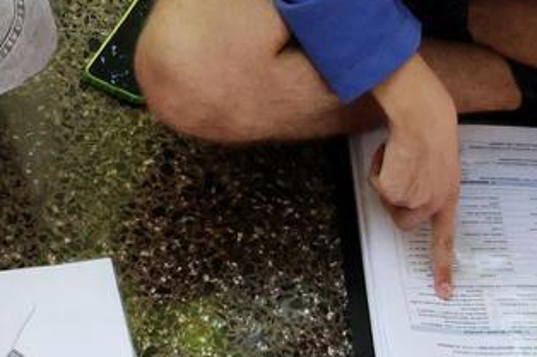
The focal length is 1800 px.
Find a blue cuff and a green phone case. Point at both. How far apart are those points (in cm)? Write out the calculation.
Blue cuff: at (354, 31), depth ≈ 135.6 cm
Green phone case: at (106, 41), depth ≈ 158.3 cm
Gap in the image plane ≈ 18.4 cm
Depth gap = 158.3 − 135.6 = 22.7 cm
Total distance = √(gap in the image plane² + depth gap²) = √(18.4² + 22.7²) = 29.2 cm
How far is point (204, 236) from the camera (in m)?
1.48
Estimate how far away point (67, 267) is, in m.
1.44
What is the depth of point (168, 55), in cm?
142.4
